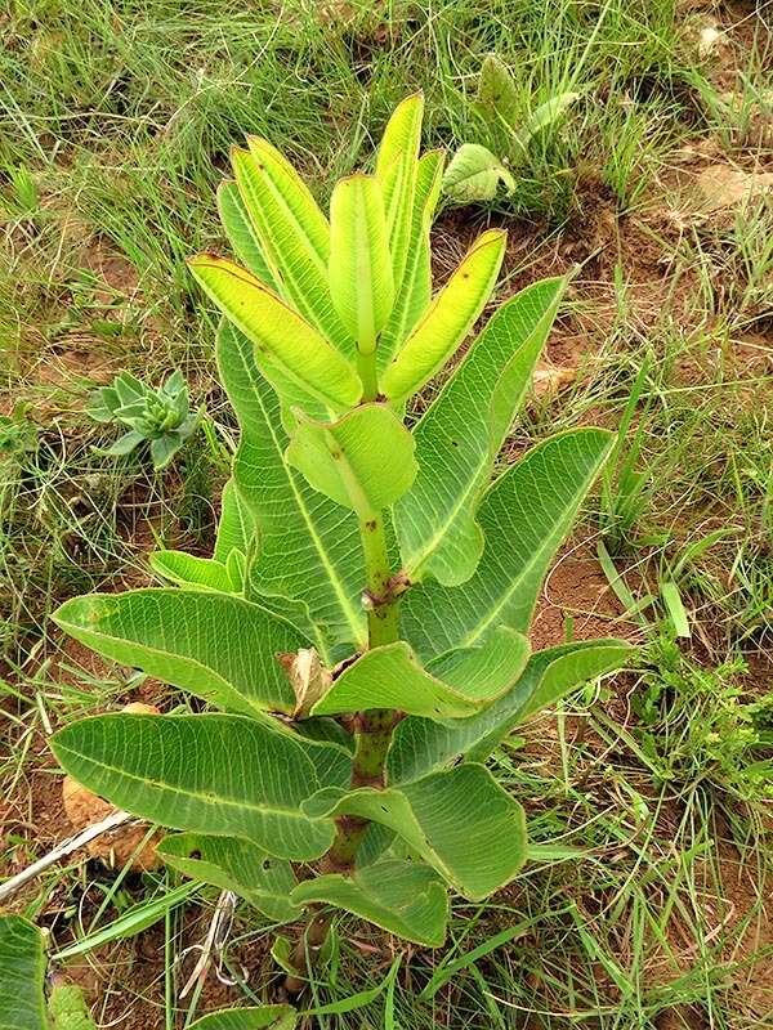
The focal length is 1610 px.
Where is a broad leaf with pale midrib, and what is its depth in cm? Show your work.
Pixel: (290, 509)
Endpoints: (220, 326), (342, 640)
Apparent size = sqrt((342 - 220)^2 + (640 - 326)^2) = 337 px
Actual size: about 13.1 cm
Depth = focal length * actual size / apparent size = 1610 * 13.1 / 337 = 62.6 cm
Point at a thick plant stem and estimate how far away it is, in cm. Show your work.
Pixel: (366, 738)
Endpoints: (296, 993), (381, 518)
Apparent size = sqrt((381 - 296)^2 + (993 - 518)^2) = 483 px
Actual size: about 19.1 cm
Depth = focal length * actual size / apparent size = 1610 * 19.1 / 483 = 63.7 cm
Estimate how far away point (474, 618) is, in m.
0.64
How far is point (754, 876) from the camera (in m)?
0.82
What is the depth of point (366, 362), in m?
0.54
